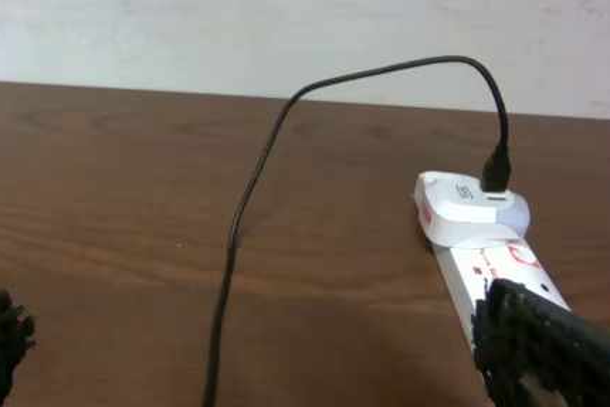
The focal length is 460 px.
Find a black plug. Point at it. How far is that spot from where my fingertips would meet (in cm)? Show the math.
Where the fingertips would meet: at (238, 329), depth ≈ 9.5 cm
Black plug: at (497, 168), depth ≈ 32.7 cm
Forward = object depth - fingertip depth = 32.7 - 9.5 = 23.2 cm
Right of the fingertips ≈ 18.4 cm
Down from the fingertips ≈ -2.9 cm
Distance = sqrt(forward^2 + right^2 + down^2) = sqrt(23.2^2 + 18.4^2 + (-2.9)^2) = 29.8 cm
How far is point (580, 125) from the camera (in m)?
0.542
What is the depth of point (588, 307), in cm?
30.8
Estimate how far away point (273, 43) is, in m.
0.583
